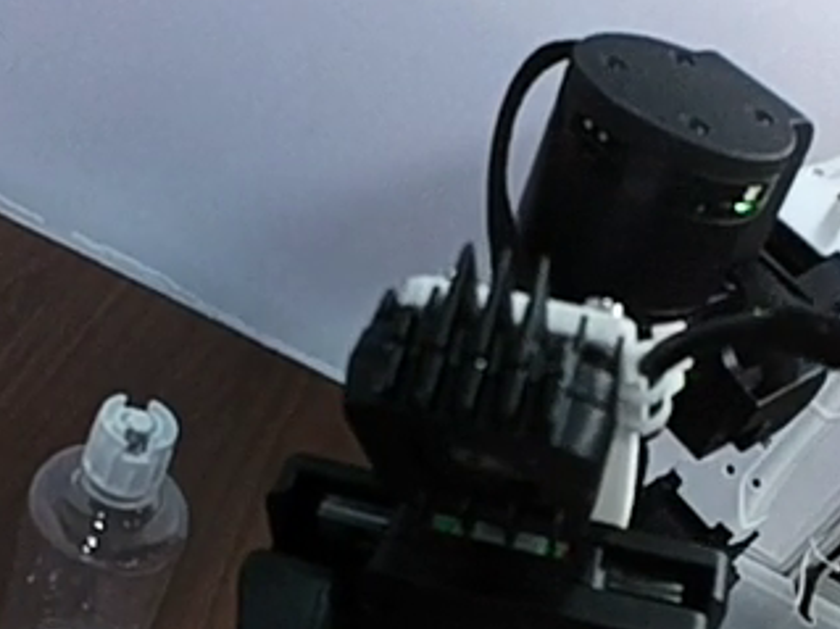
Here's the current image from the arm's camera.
### Real dimensions only: which is smaller, the wider bottle or the white cap at 132,440?
the white cap

### Relative to the photo, should the white cap at 132,440 be pushed down or up so it arrives at the wider bottle?
down

